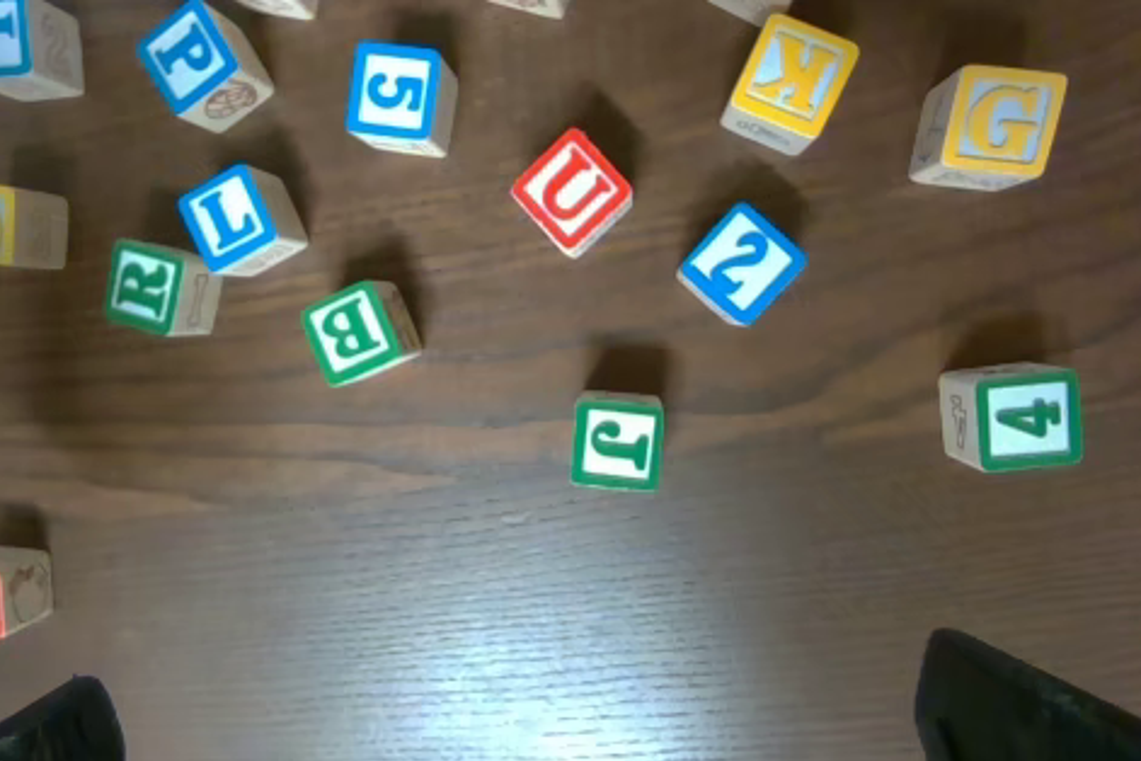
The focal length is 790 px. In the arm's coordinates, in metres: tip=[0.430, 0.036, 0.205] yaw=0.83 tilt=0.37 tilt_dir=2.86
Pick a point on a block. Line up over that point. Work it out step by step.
Block: at (1013, 427)
Where the gripper would land: (582, 482)
Gap right in the image ≈ 0.137 m
Gap up in the image ≈ 0.022 m
Image right, in the arm's axes = (cos(yaw), sin(yaw)) = (cos(0.83), sin(0.83)) = (0.675, 0.738)
Image up, in the arm's axes = (-sin(yaw), cos(yaw)) = (-0.738, 0.675)
Move = gap right · image right + gap up · image up = 0.137 · (0.675, 0.738) + 0.022 · (-0.738, 0.675) = (0.076, 0.116) m
Goal = tip + move = (0.430, 0.036) + (0.076, 0.116) = (0.506, 0.152) m
Length of the move = √(0.076² + 0.116²) = 0.139 m
Lined up to begin with (within 0.02 m)? 0.139 ≥ 0.02, so no
